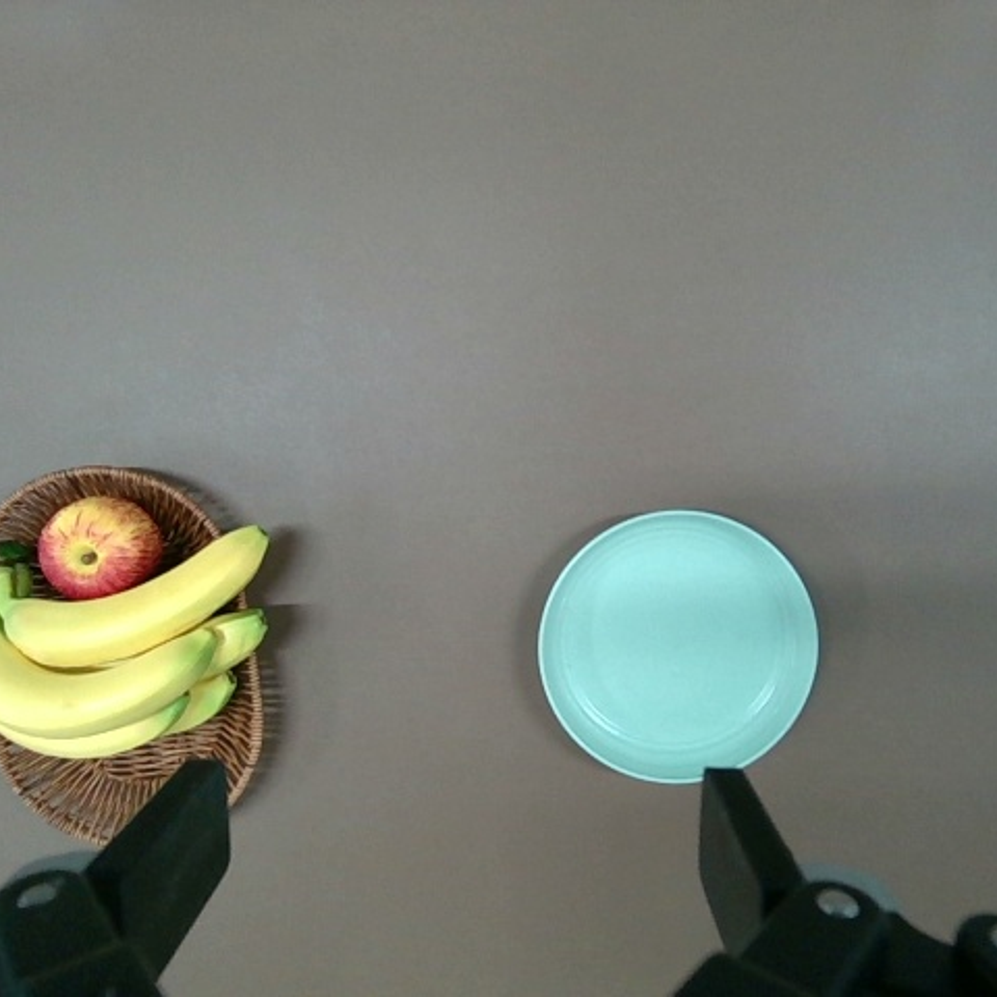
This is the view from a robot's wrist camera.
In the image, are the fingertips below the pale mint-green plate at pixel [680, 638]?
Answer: Yes.
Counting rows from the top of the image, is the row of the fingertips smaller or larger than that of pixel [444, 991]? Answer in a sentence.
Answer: The row number is smaller for the fingertips.
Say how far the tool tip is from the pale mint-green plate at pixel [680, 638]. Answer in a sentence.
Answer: From the end effector fingertips to the pale mint-green plate at pixel [680, 638] it is 450 mm.
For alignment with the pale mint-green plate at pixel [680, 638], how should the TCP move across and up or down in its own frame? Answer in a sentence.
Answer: The in-plane displacement from the gripper axis to the pale mint-green plate at pixel [680, 638] amounts to 129 mm right and 72 mm down.
